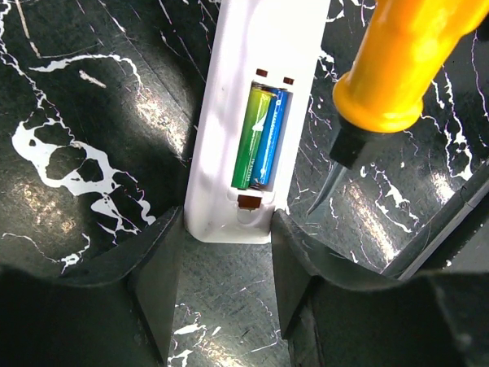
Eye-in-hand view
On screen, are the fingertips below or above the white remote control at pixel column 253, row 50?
below
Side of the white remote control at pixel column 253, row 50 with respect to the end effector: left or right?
right
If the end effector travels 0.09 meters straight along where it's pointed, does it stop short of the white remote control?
no
